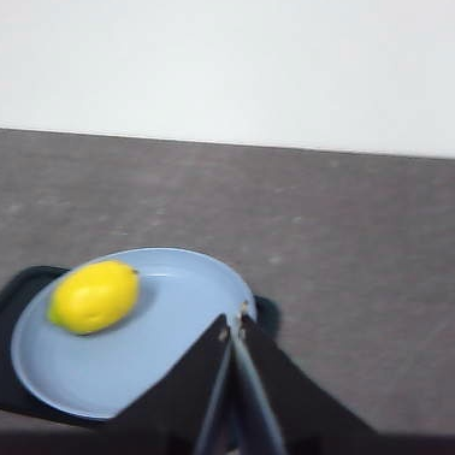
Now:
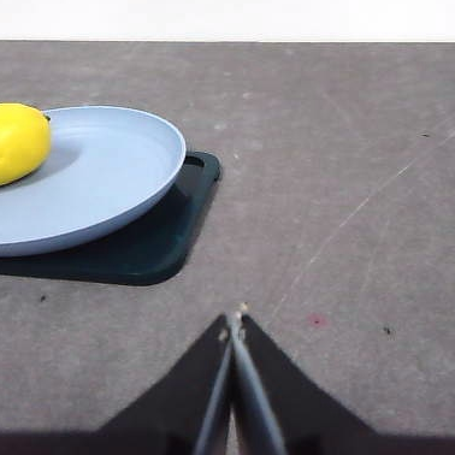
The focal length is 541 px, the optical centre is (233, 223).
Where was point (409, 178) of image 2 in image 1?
[448, 338]
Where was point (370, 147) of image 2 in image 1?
[411, 295]
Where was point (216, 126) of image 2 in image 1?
[272, 260]
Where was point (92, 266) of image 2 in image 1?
hidden
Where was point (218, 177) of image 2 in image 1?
[277, 326]
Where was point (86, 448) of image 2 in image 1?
on the gripper
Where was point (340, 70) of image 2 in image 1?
[381, 192]
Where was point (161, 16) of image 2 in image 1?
[217, 122]
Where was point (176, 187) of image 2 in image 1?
hidden
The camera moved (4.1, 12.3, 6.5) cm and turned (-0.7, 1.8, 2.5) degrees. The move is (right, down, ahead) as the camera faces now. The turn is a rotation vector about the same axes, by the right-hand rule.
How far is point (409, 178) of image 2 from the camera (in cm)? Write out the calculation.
In image 1: (448, 338)
Lens distortion: small
Corrected for the turn = (448, 338) rotated by (0.7, -1.8, -2.5) degrees = (433, 321)
Disparity in y = 321 - 178 = 143 px
Pixels from centre = 321 - 223 = 98 px
Depth = (focal length × move down - pixels from centre × move ahead) / disparity = (541 × 12.3 - 98 × 6.5) / 143 = (6654.3 - 637) / 143 = 6017.3 / 143 = 42.1 cm
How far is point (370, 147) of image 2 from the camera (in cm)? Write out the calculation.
In image 1: (411, 295)
Lens distortion: small
Corrected for the turn = (411, 295) rotated by (0.7, -1.8, -2.5) degrees = (395, 280)
Disparity in y = 280 - 147 = 133 px
Pixels from centre = 280 - 223 = 57 px
Depth = (focal length × move down - pixels from centre × move ahead) / disparity = (541 × 12.3 - 57 × 6.5) / 133 = (6654.3 - 370.5) / 133 = 6283.8 / 133 = 47.2 cm
